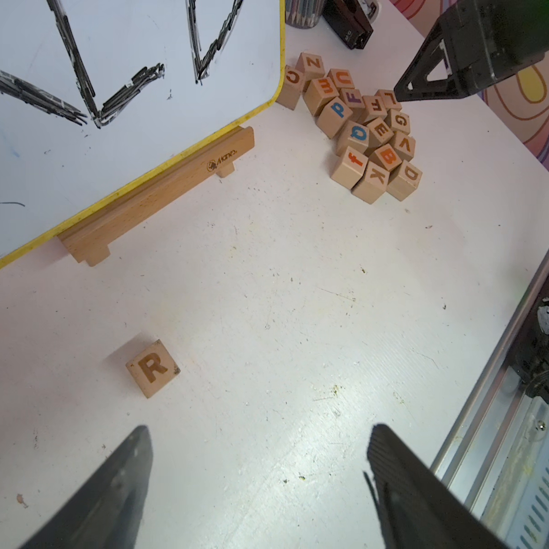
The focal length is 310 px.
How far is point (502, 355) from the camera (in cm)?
37.2
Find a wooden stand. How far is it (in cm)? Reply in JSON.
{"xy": [162, 199], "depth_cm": 26.0}
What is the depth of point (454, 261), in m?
0.401
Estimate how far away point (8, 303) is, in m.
0.249
